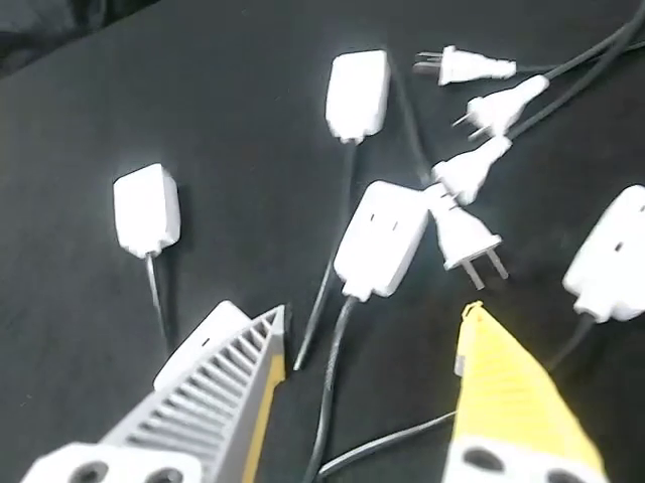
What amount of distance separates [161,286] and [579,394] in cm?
20.2

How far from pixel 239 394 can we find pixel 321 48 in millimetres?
263

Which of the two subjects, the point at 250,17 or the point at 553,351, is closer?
the point at 553,351

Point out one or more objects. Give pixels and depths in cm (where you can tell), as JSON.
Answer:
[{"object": "cut-off socket", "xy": [610, 257], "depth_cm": 18.1}, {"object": "side socket", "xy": [146, 208], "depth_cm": 25.3}, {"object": "hidden socket", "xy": [203, 343]}]

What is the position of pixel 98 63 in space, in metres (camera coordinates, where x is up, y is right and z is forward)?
(0.135, -0.168, 0.362)

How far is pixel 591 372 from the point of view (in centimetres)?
18.1

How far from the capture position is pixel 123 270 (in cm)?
26.1

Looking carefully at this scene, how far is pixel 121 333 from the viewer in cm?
24.2

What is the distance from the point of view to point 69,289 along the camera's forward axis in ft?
0.869

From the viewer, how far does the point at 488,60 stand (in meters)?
0.254

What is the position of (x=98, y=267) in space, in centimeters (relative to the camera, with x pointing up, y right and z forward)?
(-1.8, -12.4, 26.7)

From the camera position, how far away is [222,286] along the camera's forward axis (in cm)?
24.0

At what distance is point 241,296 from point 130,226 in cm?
7.4

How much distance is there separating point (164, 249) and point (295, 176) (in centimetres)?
8.5

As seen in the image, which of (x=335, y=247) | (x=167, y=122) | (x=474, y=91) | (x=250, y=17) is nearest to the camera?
(x=335, y=247)

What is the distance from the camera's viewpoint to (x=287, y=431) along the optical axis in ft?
0.652

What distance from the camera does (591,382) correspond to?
17.9 centimetres

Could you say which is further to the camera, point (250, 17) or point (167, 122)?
point (250, 17)
